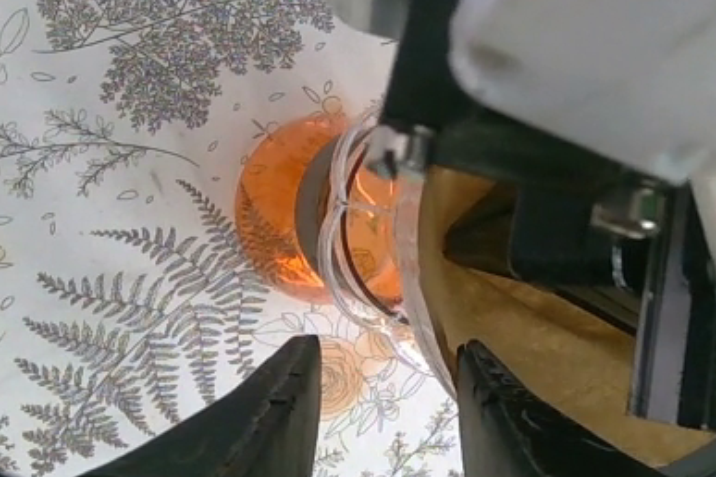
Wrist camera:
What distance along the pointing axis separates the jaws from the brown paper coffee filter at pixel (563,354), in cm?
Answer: 2.1
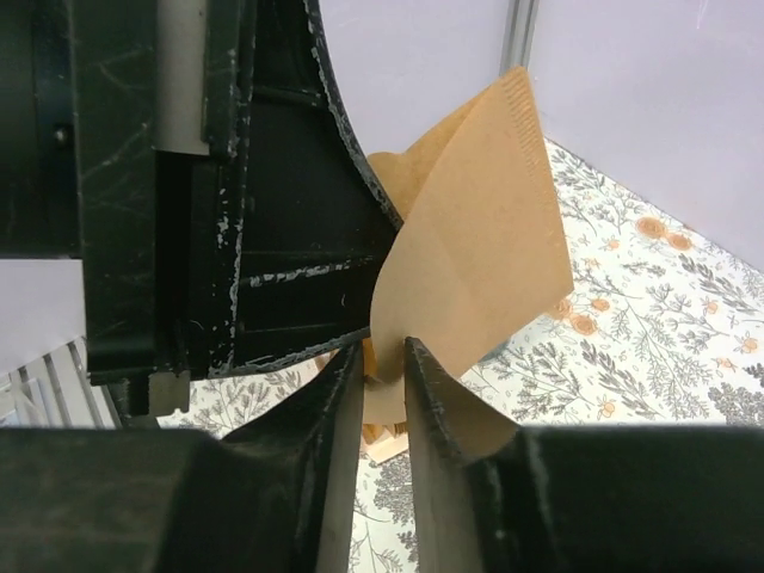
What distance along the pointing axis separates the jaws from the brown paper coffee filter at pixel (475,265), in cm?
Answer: 1.9
